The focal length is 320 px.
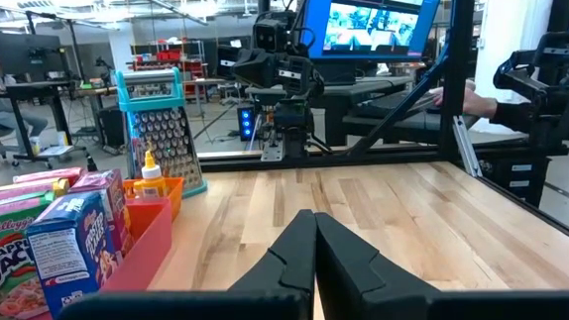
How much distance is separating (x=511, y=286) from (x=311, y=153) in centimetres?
40.9

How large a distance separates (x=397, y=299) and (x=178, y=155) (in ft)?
1.718

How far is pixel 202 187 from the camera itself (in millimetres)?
522

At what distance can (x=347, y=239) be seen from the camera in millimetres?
82

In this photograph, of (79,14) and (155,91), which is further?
(79,14)

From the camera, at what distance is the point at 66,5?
3.346 m

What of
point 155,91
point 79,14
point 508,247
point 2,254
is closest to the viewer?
point 2,254

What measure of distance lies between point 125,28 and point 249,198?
3.743 metres

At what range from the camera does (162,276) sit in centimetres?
33.4

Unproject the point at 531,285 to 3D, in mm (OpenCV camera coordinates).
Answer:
(234, 119, 298)

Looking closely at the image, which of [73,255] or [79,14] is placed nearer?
[73,255]

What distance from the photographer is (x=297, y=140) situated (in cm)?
63.8

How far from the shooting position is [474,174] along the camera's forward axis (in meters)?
0.533

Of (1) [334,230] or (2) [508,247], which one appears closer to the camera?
(1) [334,230]

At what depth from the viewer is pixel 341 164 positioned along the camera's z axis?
1.974 ft

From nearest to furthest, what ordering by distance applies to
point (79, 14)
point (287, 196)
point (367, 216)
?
1. point (367, 216)
2. point (287, 196)
3. point (79, 14)

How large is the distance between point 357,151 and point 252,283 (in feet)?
1.957

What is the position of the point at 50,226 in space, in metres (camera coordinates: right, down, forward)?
(-0.185, 0.052, 0.249)

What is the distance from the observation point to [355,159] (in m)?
0.613

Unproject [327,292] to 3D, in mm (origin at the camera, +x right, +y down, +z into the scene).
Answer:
(11, 35, 84)

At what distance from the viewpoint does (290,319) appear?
0.035m

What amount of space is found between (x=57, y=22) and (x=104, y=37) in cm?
47.4

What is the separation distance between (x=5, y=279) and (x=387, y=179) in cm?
49.1
